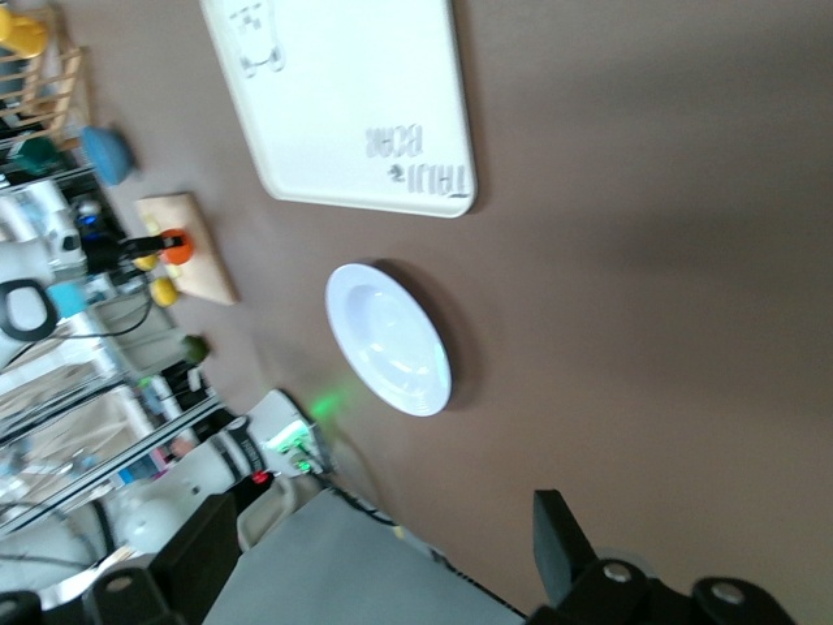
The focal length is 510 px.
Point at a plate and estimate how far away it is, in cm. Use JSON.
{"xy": [388, 341], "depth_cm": 68.0}
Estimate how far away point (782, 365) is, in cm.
34.1
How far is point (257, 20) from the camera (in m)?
0.559
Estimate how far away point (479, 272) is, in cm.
50.9
